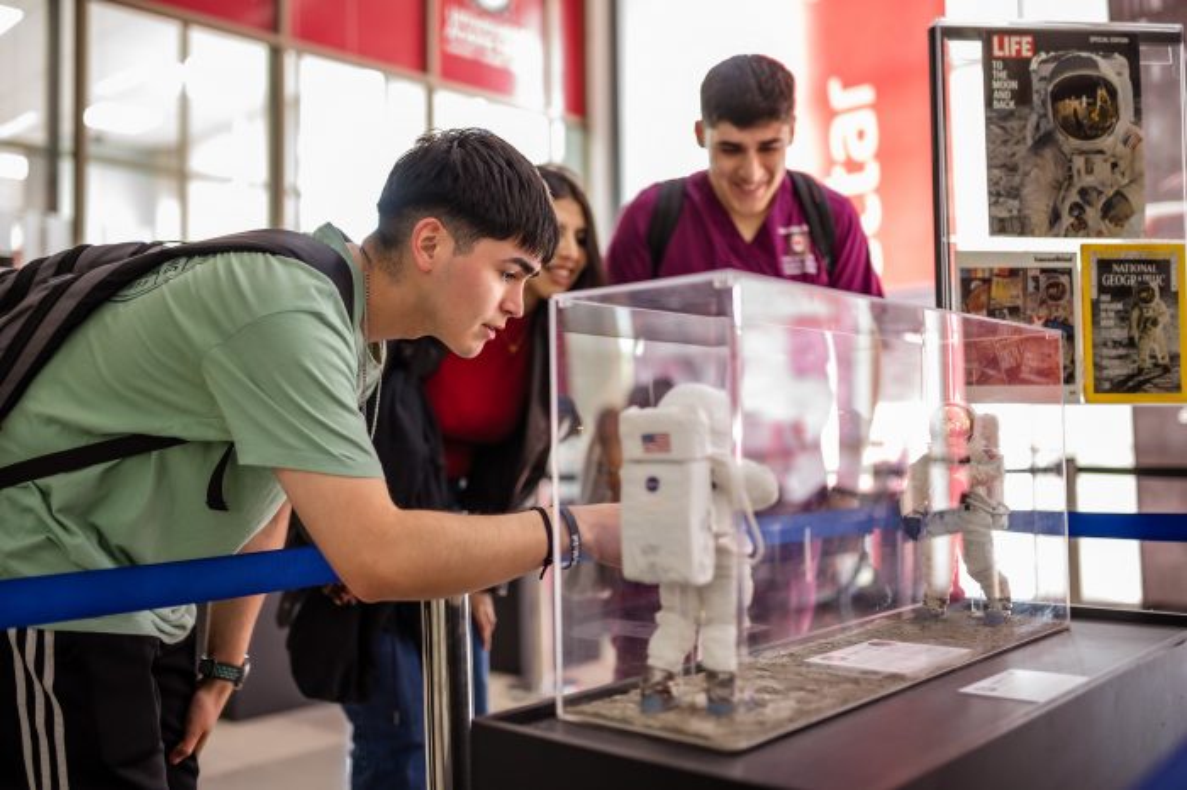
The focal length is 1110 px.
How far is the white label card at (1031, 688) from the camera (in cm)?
126.8
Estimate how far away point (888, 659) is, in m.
1.342
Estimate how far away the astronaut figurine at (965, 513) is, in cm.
164.2
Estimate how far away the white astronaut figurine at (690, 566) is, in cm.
104.6
